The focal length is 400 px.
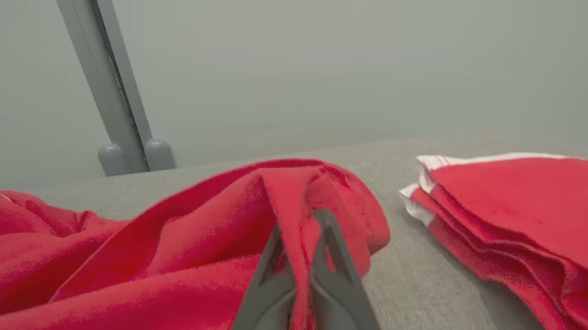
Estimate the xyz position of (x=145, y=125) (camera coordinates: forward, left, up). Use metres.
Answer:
(0.613, 0.229, 0.061)

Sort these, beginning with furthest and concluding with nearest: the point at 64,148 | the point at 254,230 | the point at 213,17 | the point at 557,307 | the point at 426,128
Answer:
the point at 426,128 > the point at 64,148 > the point at 213,17 > the point at 557,307 > the point at 254,230

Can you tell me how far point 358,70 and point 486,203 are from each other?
0.438 m

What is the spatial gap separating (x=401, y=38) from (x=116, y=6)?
0.394m

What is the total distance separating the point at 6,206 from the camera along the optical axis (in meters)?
0.218

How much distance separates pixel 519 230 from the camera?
0.562 feet

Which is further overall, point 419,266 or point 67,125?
point 67,125

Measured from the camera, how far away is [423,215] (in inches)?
9.09

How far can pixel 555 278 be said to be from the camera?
0.154 m

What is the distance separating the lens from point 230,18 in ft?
1.792

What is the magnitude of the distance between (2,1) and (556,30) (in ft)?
2.557

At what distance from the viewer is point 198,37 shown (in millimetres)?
553

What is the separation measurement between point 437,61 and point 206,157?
0.395 meters

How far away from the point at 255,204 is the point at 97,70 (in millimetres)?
538

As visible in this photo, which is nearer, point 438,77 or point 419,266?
point 419,266

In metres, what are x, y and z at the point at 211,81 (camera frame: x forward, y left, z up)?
(0.589, 0.122, 0.123)

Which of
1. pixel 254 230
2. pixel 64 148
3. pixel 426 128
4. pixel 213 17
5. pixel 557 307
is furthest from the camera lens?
pixel 426 128

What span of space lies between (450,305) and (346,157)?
0.170 metres

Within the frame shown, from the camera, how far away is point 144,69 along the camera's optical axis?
56.8 centimetres

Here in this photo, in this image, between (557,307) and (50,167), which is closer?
(557,307)

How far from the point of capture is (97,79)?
0.569m

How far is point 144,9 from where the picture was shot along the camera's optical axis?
1.728 feet

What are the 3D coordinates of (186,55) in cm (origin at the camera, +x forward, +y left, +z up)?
(56.4, 15.2, 15.3)
